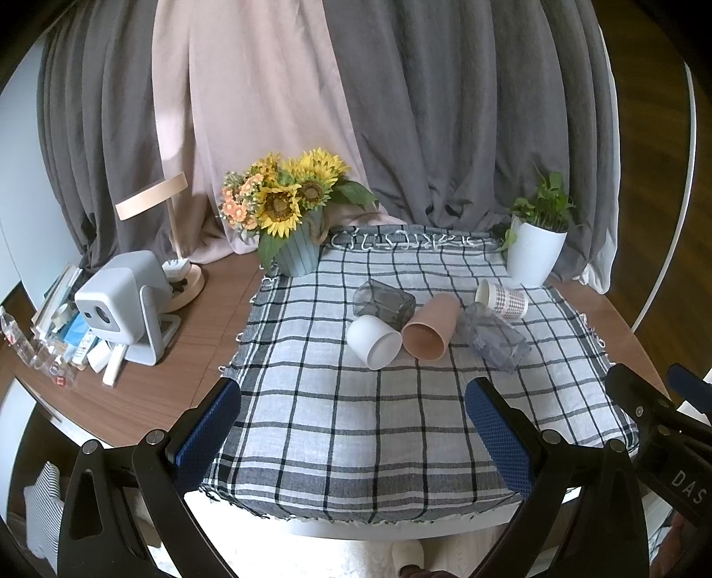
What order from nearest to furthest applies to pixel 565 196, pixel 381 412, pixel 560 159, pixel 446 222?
pixel 381 412, pixel 565 196, pixel 560 159, pixel 446 222

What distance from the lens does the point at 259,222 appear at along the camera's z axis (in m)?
0.44

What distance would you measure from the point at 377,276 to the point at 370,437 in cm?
36.4

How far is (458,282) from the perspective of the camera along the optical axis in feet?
1.86

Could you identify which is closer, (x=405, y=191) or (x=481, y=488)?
(x=481, y=488)

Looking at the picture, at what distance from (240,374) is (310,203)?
1.002 feet

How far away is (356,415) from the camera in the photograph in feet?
1.13

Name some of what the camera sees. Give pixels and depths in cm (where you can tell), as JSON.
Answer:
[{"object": "grey projector", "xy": [120, 303], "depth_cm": 32.2}, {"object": "pink cup", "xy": [430, 327]}, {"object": "clutter", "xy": [67, 329]}, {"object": "smoky glass cup", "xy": [385, 300]}, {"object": "white cup", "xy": [374, 340], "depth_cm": 37.0}]

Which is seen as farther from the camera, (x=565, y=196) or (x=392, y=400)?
(x=565, y=196)

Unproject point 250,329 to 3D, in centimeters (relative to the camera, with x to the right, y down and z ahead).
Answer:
(-19.1, 5.1, 48.3)

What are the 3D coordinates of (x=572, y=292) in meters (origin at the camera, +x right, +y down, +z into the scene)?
(0.560, -0.023, 0.530)

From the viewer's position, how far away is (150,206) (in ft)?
1.30

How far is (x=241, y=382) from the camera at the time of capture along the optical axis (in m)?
0.39

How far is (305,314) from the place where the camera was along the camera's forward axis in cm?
50.9

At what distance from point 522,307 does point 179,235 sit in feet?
2.83

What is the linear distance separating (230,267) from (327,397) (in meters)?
0.48

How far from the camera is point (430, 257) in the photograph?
65.1 cm

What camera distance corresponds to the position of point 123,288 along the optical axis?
33.0cm
